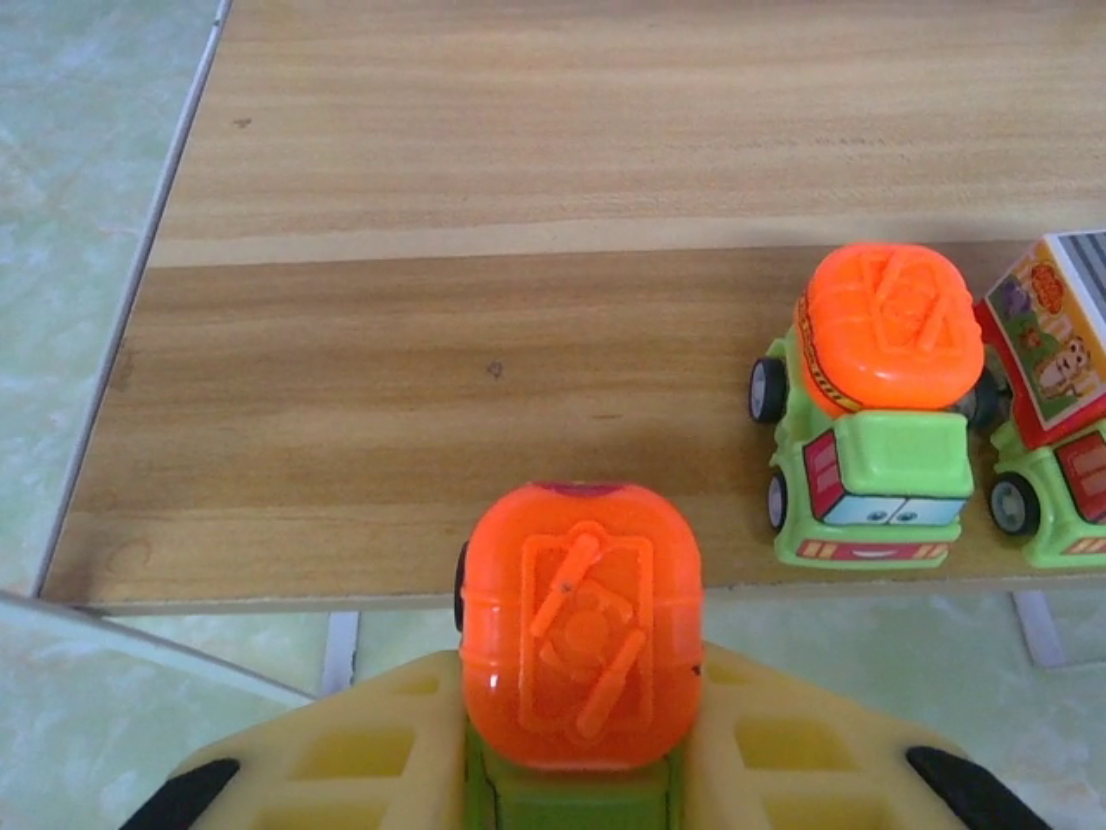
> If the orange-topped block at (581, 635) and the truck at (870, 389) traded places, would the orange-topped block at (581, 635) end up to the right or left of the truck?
right
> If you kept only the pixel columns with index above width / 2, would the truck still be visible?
yes
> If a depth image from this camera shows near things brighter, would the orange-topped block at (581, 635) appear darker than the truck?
no
